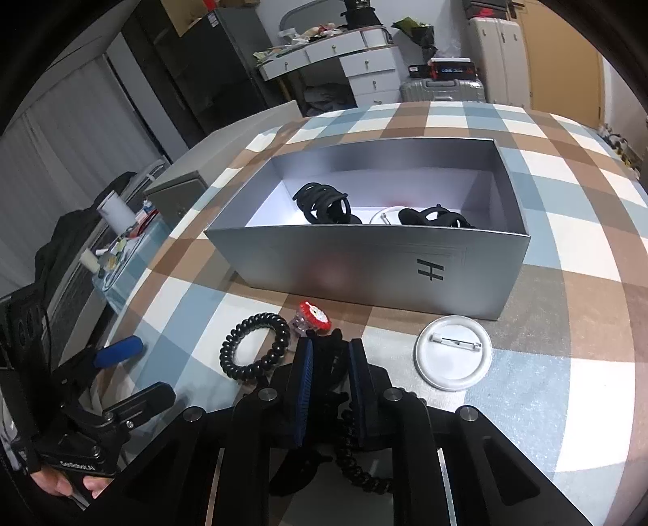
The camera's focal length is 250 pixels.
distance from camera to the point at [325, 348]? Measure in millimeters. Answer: 119
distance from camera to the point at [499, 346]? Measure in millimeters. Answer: 106
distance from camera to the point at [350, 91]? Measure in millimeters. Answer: 1465
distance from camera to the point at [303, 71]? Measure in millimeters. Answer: 1523
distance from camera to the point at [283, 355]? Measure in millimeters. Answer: 140
